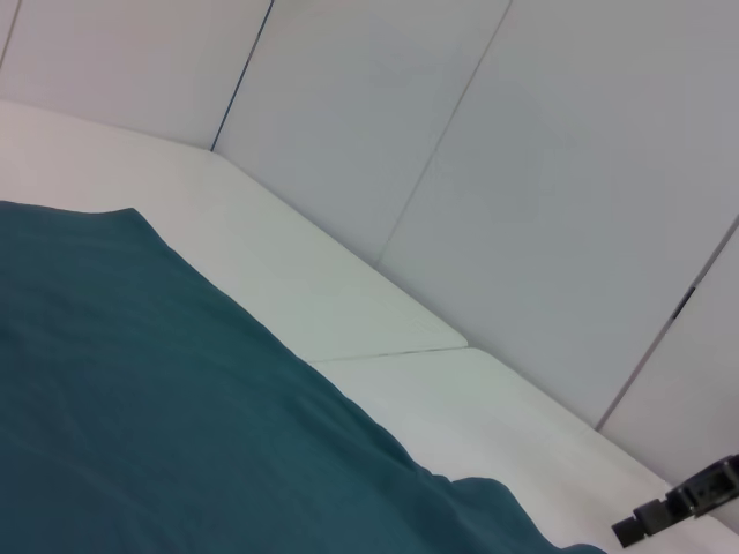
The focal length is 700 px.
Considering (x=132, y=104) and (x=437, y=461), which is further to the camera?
(x=132, y=104)

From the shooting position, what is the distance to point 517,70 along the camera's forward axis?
0.891 meters

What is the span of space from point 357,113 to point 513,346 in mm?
407

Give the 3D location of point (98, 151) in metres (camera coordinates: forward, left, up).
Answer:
(0.895, 0.332, 0.165)

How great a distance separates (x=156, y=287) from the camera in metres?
0.616

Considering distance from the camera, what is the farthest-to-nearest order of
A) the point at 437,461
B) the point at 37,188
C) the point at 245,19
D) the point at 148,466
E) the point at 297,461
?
the point at 245,19 → the point at 37,188 → the point at 437,461 → the point at 297,461 → the point at 148,466

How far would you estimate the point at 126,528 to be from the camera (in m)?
0.358

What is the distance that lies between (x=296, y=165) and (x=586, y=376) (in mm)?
539

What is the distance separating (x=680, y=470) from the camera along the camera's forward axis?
0.791 metres

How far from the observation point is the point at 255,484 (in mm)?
438

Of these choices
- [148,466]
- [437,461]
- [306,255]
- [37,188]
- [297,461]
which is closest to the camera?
[148,466]

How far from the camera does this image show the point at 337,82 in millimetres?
1048

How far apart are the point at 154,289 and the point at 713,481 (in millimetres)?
473

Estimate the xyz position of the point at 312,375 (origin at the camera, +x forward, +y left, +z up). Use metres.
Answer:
(0.594, 0.042, -0.079)

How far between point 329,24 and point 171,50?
234mm

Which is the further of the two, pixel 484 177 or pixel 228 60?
pixel 228 60

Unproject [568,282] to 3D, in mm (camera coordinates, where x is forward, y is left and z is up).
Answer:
(861, -252, 0)

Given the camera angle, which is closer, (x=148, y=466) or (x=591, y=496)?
(x=148, y=466)

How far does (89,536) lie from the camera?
1.126 feet

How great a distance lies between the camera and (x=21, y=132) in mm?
822

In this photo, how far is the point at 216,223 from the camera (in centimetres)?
86.3

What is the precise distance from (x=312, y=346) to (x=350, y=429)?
14.1 cm

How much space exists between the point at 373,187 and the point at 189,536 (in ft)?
2.329
